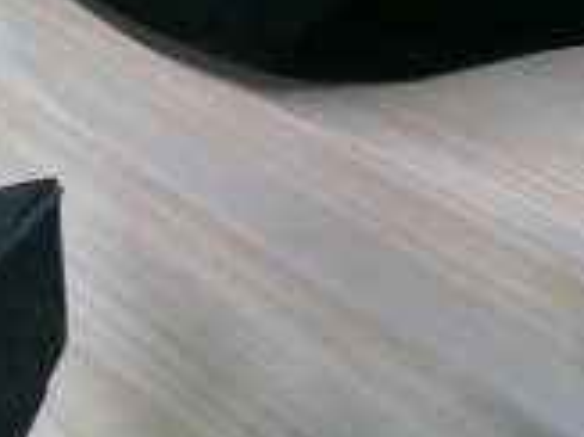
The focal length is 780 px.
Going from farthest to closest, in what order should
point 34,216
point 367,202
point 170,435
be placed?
point 367,202 → point 170,435 → point 34,216

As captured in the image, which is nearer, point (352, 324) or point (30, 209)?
point (30, 209)

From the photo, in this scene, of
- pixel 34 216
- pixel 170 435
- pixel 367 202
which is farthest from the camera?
pixel 367 202

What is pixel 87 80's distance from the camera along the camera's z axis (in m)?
0.174

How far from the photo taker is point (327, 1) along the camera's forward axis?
0.473ft

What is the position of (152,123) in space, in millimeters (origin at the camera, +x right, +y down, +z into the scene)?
(-30, -20, 165)

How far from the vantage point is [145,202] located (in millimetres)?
153

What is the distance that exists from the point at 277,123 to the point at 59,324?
0.079m

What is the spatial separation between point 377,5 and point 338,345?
69 mm

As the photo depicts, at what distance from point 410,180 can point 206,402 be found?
0.184 ft

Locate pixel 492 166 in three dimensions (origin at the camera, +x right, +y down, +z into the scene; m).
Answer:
(0.038, -0.010, 0.150)

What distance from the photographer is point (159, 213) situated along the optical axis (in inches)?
5.95

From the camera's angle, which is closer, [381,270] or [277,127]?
[381,270]

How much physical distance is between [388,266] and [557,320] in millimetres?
29

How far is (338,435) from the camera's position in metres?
0.123

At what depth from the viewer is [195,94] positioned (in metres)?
0.169

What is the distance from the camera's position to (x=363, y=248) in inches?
5.58

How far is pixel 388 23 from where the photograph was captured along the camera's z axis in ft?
0.518

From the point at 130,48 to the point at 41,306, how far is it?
0.343 ft

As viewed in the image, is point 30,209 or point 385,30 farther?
point 385,30

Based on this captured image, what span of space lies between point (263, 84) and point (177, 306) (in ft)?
0.182

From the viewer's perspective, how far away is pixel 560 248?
138 millimetres

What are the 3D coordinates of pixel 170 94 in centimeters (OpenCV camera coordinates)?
(-2.7, -2.7, 16.9)
